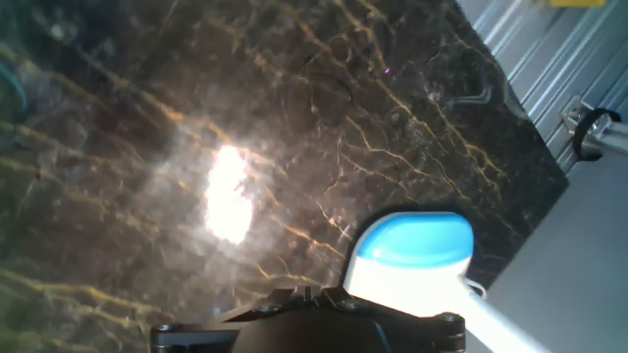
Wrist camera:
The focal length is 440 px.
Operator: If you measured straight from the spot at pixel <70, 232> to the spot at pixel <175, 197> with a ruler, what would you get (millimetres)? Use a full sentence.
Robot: The estimated distance from the spot at pixel <175, 197> to the spot at pixel <70, 232> is 70 millimetres.
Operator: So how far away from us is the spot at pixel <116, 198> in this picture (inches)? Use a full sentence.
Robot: From where the picture was taken, the spot at pixel <116, 198> is about 11.9 inches away.
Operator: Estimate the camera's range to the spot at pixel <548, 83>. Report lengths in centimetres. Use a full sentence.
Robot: The camera is separated from the spot at pixel <548, 83> by 48.3 centimetres.
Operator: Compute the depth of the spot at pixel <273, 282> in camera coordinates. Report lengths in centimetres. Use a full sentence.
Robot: Seen from the camera, the spot at pixel <273, 282> lies at a depth of 40.0 centimetres.
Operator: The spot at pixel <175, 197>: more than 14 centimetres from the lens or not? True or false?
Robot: True.
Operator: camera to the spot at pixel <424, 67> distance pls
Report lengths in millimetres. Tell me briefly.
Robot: The spot at pixel <424, 67> sits 389 millimetres from the camera.
